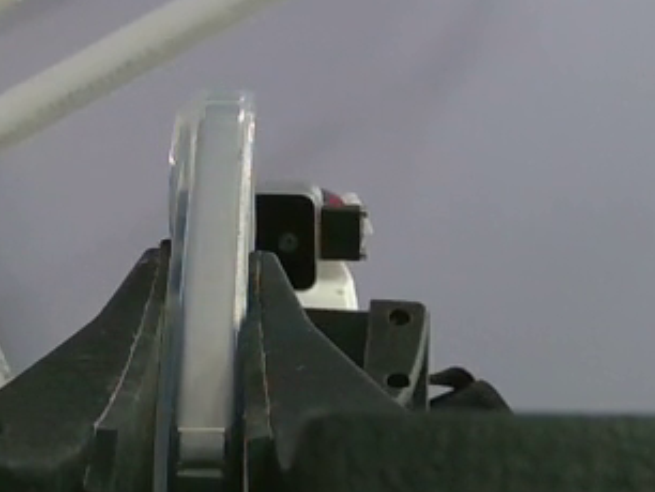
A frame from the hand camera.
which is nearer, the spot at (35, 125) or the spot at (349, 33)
The spot at (35, 125), by the look of it.
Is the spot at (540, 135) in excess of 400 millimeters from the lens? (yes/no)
yes
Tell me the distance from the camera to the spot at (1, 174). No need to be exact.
Depth: 820 millimeters.
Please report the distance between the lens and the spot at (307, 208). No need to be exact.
It's about 337 millimeters away.
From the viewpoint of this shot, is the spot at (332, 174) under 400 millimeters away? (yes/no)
no
